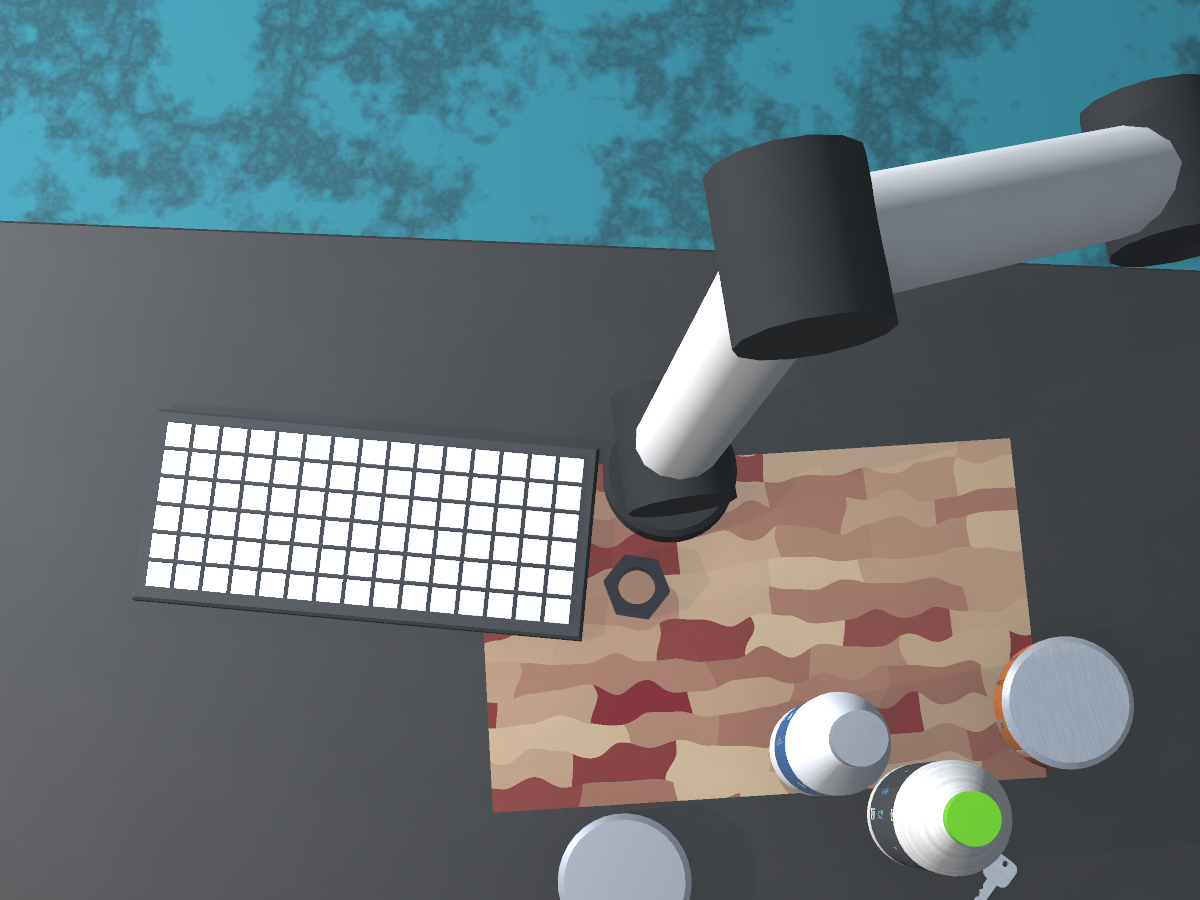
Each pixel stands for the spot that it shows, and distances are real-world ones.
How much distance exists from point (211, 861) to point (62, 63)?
1.303m

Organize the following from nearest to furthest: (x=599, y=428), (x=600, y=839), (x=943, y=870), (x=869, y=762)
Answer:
(x=869, y=762) → (x=943, y=870) → (x=600, y=839) → (x=599, y=428)

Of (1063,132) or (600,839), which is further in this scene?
(1063,132)

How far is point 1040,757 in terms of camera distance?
1.165 m

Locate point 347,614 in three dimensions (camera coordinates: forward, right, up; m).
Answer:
(1.207, -0.167, -0.109)

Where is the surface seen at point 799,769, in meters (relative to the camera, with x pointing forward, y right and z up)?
(1.058, 0.116, -0.186)

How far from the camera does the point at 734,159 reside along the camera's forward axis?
2.375 ft

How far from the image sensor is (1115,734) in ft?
3.824

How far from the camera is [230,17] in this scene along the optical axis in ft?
7.224

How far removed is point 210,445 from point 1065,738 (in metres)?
0.594

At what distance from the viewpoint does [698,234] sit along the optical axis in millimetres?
2144

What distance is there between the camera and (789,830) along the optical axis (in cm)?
119.1

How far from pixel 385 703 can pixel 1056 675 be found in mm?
439

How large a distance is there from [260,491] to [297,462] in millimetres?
31

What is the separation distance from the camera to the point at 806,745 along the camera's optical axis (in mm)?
1043

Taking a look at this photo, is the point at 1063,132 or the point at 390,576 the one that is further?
the point at 1063,132

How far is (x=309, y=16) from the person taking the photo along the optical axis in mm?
2201

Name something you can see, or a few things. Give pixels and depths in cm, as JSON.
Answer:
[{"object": "key", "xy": [997, 876], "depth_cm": 118.1}, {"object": "bottle", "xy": [940, 817], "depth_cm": 102.5}]
